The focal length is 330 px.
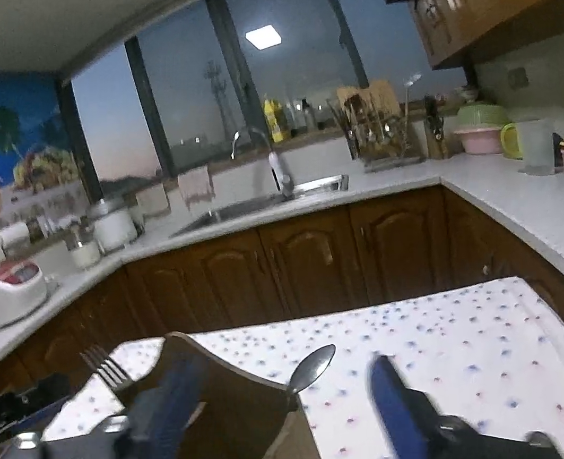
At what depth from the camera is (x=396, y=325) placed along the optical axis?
42.8 centimetres

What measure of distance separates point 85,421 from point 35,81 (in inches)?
97.31

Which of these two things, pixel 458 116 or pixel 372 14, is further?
pixel 372 14

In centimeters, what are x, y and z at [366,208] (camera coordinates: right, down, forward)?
(30.5, -8.0, 116.3)

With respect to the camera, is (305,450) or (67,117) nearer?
(305,450)

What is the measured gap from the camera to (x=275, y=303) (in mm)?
1351

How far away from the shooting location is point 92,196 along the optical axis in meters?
2.154

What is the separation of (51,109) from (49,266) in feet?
4.051

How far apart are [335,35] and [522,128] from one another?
1280 mm

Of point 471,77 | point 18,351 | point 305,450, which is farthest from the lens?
point 471,77

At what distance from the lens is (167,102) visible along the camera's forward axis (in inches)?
76.75

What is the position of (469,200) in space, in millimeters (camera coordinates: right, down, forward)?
(500, -92, 775)

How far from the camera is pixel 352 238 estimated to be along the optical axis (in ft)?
3.946

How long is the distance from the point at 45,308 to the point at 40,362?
0.722 feet

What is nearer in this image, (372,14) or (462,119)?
(462,119)

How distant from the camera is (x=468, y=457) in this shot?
0.055 metres

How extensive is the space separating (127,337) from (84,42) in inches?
79.71

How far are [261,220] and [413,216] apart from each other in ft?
1.867

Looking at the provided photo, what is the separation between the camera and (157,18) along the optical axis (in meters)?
1.731

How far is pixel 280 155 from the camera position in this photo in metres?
1.691

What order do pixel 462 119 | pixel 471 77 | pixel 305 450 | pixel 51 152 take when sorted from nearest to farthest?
pixel 305 450, pixel 462 119, pixel 471 77, pixel 51 152

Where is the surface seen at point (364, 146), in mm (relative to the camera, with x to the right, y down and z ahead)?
(372, -386, 1434)

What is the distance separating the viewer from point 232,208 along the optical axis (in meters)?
1.741
